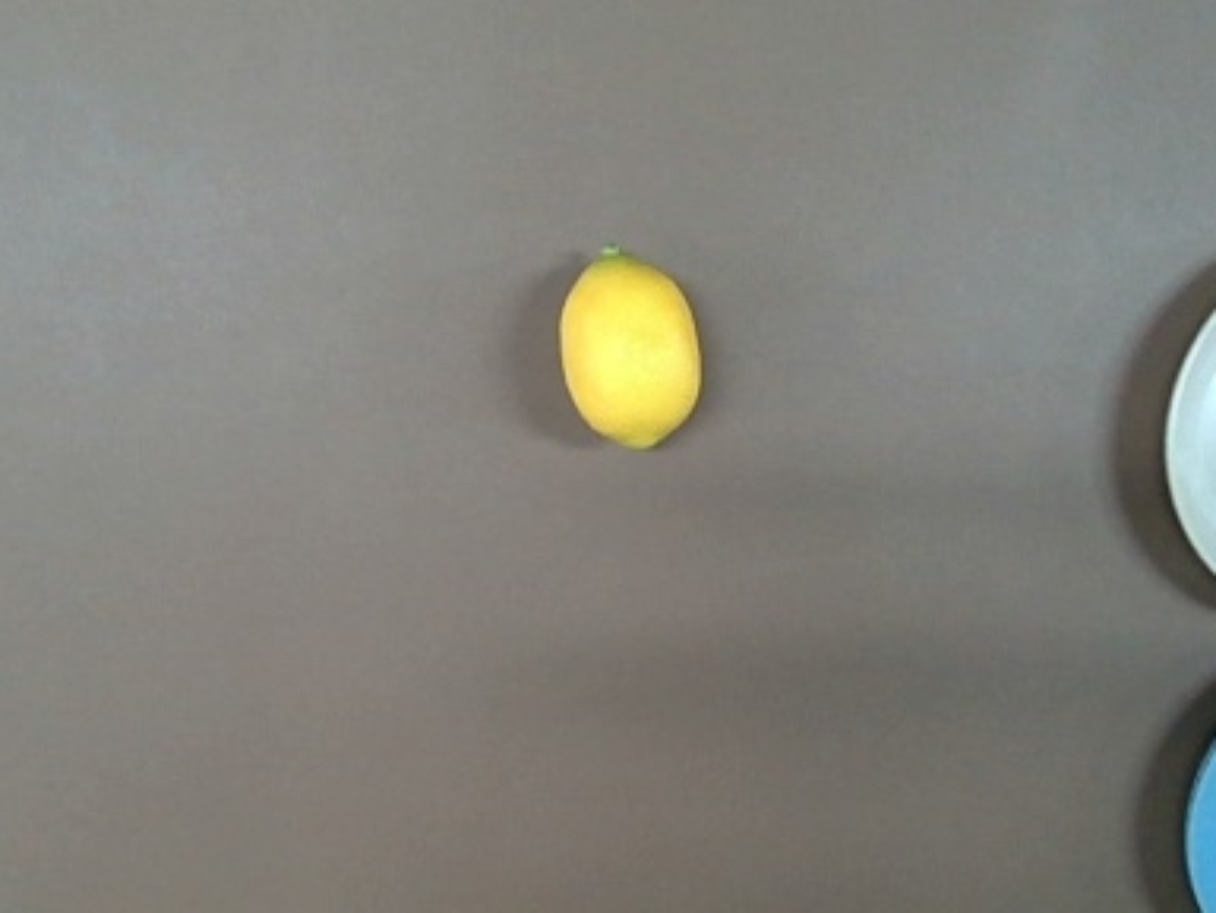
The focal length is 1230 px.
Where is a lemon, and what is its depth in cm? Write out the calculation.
Pixel: (623, 330)
Endpoints: (630, 257), (630, 447)
Apparent size = 447 - 257 = 190 px
Real size: about 8.5 cm
Distance = focal length * real size / apparent size = 1230 * 8.5 / 190 = 55.0 cm
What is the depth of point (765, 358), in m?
0.60
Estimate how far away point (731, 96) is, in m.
0.58
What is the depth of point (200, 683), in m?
0.63
